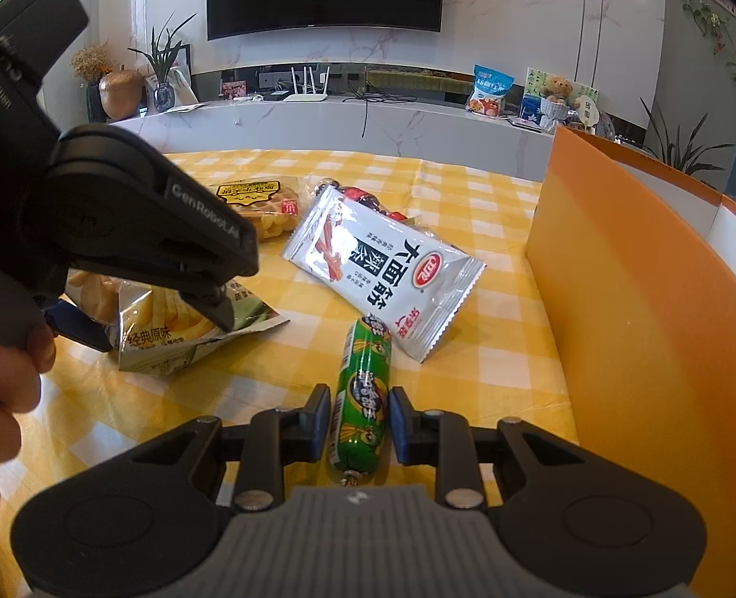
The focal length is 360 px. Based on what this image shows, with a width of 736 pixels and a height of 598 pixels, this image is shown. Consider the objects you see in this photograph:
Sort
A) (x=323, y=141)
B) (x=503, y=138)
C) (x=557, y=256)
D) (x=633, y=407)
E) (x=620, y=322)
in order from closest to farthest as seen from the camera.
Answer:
(x=633, y=407)
(x=620, y=322)
(x=557, y=256)
(x=503, y=138)
(x=323, y=141)

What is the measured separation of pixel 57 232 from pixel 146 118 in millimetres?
2188

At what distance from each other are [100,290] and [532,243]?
11.84 inches

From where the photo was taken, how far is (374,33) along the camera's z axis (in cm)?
138.1

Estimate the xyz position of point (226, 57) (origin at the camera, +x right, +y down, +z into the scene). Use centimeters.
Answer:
(-77.5, -135.4, 156.0)

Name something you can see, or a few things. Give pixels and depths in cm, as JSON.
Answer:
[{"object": "white counter", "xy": [430, 135], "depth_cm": 143.9}, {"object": "white spicy-strip packet", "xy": [385, 272], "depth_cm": 20.8}, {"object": "green sausage stick", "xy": [364, 396], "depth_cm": 12.6}, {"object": "orange box", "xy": [643, 296], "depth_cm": 11.7}]

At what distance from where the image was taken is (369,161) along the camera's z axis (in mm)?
444

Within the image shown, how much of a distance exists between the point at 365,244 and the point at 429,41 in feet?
5.490

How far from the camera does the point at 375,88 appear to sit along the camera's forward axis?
1574 mm

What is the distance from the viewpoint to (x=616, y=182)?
0.460ft

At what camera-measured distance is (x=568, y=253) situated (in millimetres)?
199

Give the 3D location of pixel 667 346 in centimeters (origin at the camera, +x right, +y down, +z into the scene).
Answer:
(11.1, 1.6, 9.8)

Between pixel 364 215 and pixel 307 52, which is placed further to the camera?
pixel 307 52

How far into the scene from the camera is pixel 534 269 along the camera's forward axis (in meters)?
0.259

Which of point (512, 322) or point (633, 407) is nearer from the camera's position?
point (633, 407)

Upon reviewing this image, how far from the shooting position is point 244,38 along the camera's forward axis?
1472mm

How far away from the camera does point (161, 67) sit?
1.471m

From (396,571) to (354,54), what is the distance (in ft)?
6.228
